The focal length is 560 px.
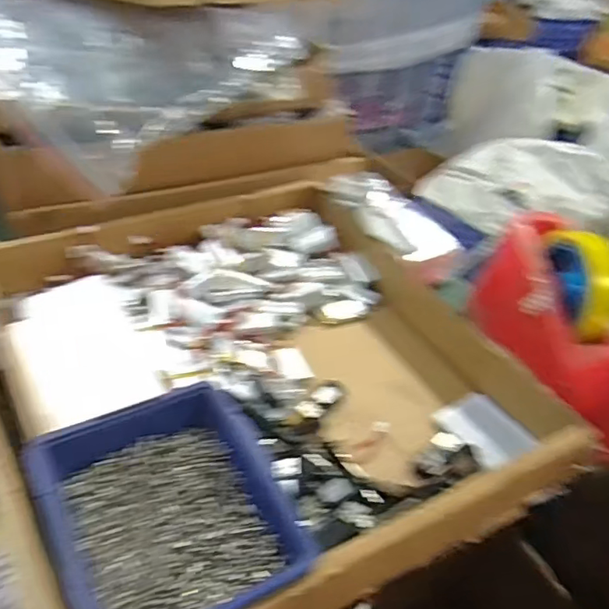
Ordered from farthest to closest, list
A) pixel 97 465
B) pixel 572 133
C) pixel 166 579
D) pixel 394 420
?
pixel 572 133 > pixel 394 420 > pixel 97 465 > pixel 166 579

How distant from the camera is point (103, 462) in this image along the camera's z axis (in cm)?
33.5

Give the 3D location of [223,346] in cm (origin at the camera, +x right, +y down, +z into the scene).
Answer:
(-6.7, 3.6, 45.7)

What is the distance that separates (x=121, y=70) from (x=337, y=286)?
0.271m

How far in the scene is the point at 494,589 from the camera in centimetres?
82.8

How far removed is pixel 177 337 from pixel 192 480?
0.149 meters

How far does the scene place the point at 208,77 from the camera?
1.704ft

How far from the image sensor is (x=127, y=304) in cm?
48.3

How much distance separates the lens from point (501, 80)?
1679mm

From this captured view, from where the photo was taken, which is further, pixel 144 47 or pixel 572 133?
pixel 572 133

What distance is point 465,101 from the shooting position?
1778 mm

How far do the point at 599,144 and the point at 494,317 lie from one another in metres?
1.281

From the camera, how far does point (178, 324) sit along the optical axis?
1.560ft

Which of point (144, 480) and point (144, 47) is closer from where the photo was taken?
point (144, 480)

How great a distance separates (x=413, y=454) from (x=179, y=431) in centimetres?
17.7

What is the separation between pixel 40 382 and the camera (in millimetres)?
417

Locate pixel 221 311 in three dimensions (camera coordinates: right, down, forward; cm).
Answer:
(-7.3, 0.7, 48.5)

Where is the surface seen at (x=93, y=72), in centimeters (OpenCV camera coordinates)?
(-17.8, -19.2, 48.0)

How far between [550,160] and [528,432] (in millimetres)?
997

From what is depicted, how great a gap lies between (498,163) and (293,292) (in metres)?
0.982

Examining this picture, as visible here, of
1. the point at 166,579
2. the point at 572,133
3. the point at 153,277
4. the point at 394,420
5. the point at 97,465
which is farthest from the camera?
the point at 572,133

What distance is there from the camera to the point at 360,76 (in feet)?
5.932
